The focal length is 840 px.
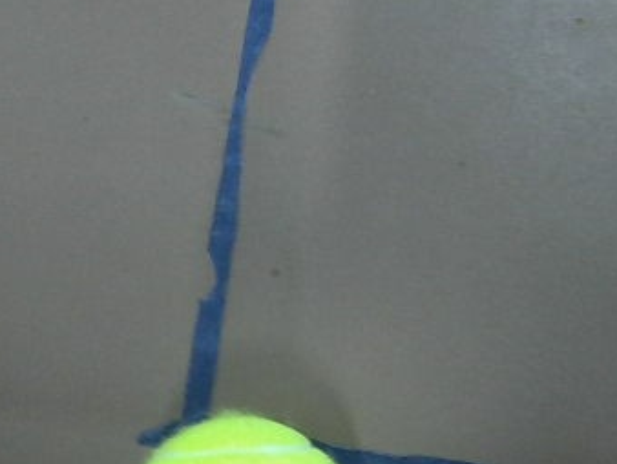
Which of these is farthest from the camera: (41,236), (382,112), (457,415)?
(41,236)

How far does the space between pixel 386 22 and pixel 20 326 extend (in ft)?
0.568

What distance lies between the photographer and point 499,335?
0.279 metres

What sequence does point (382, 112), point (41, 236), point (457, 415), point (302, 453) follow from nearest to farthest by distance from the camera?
point (302, 453) → point (457, 415) → point (382, 112) → point (41, 236)

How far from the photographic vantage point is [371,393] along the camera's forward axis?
285 mm

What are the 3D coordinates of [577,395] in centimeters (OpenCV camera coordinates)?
(8.6, 5.2, 27.0)

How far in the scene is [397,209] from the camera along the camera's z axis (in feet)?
0.962

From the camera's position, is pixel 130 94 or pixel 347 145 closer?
pixel 347 145

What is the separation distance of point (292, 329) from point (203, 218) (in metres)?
0.052

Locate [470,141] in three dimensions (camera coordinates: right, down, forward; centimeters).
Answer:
(5.6, -3.2, 29.1)

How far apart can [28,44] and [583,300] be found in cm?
23.1

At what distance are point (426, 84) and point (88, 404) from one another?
0.164 m

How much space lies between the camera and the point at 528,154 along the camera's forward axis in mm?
286

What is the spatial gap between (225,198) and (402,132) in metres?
0.068

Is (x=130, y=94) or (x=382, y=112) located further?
(x=130, y=94)

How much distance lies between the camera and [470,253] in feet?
0.935

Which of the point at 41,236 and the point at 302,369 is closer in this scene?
the point at 302,369

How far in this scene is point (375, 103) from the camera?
0.988ft

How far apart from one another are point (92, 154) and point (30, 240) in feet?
0.128

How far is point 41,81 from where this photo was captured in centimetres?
33.3

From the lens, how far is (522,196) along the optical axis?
0.284 m

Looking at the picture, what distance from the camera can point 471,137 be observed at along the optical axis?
0.955 ft

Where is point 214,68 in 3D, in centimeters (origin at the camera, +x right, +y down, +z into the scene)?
(-3.5, -6.2, 31.7)
